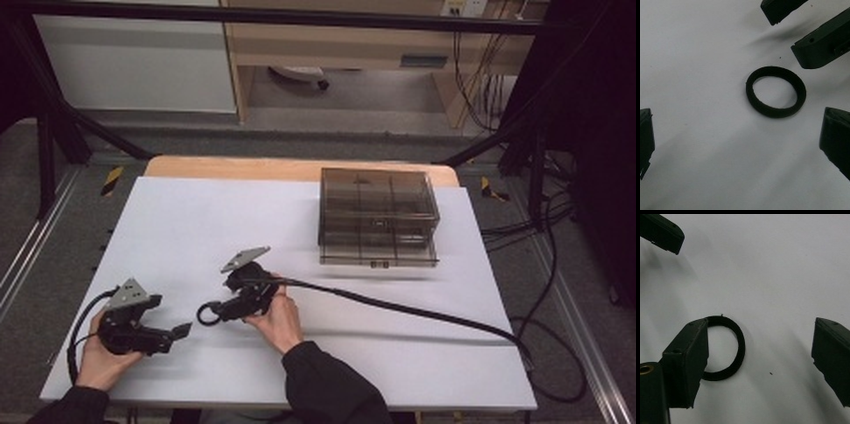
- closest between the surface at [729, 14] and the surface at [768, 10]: the surface at [768, 10]
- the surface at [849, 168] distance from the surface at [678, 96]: 0.106 m
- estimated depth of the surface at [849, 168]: 0.078 m
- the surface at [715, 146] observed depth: 0.119 m
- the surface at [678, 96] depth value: 0.131 m
